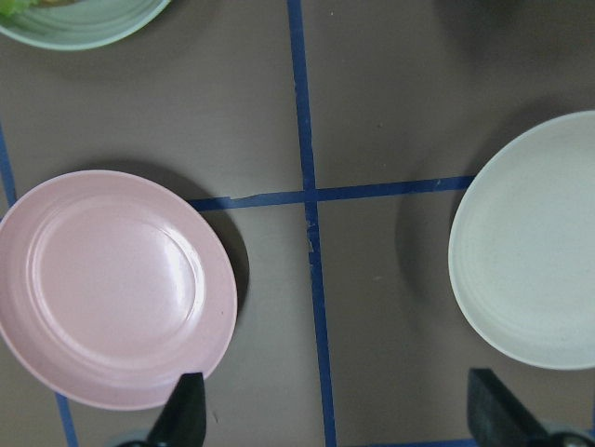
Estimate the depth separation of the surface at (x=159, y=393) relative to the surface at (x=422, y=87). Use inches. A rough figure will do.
2
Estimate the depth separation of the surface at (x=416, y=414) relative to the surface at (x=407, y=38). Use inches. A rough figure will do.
3
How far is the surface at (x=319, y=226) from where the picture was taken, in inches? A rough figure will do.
14
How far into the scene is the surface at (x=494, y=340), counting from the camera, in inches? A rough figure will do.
13
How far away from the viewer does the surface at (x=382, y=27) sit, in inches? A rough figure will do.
12
